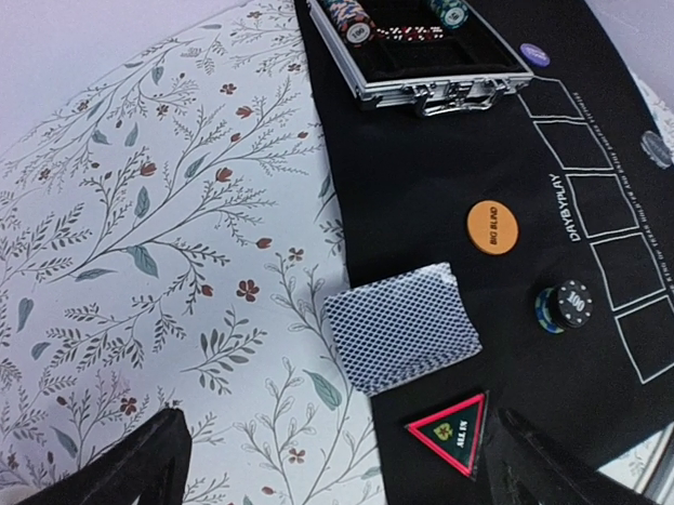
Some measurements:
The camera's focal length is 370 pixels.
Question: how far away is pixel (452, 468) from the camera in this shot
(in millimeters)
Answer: 223 millimeters

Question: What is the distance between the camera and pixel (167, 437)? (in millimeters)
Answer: 81 millimeters

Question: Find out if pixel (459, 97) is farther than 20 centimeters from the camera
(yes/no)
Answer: Yes

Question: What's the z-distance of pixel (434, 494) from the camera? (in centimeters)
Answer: 21.5 centimeters

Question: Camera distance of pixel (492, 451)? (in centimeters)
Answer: 8.9 centimeters

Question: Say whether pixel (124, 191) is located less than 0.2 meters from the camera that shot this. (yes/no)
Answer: No

